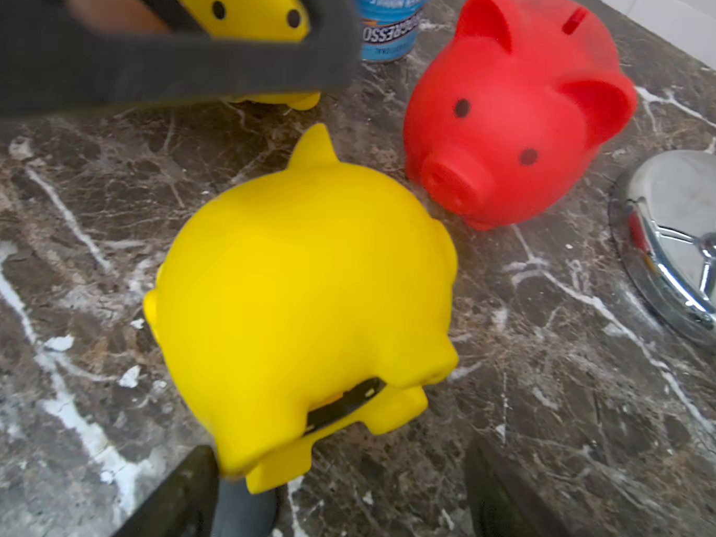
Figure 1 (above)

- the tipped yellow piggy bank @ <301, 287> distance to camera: 10.0 cm
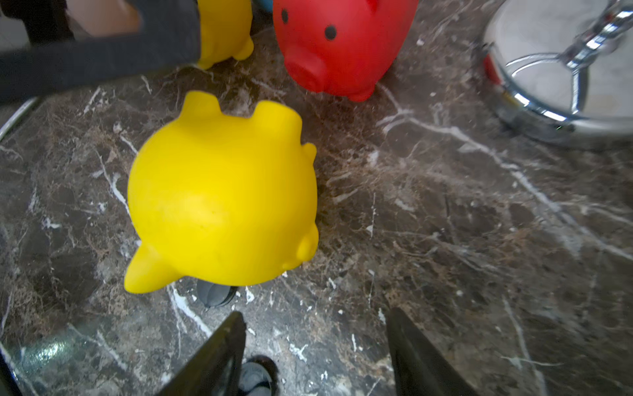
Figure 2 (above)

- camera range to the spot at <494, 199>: 16.9 cm
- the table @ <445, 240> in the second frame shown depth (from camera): 16.8 cm
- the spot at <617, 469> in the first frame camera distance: 19.9 cm
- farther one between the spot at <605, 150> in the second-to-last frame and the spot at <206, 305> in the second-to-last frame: the spot at <605, 150> in the second-to-last frame
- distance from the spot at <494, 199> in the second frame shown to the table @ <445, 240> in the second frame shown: 4.8 cm
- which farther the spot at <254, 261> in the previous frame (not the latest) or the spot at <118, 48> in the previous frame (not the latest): the spot at <254, 261> in the previous frame (not the latest)
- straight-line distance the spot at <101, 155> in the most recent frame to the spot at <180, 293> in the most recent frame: 19.4 cm
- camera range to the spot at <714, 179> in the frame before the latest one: 26.8 cm
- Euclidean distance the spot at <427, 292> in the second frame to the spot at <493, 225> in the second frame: 6.8 cm
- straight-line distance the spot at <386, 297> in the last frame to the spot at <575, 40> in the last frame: 22.9 cm
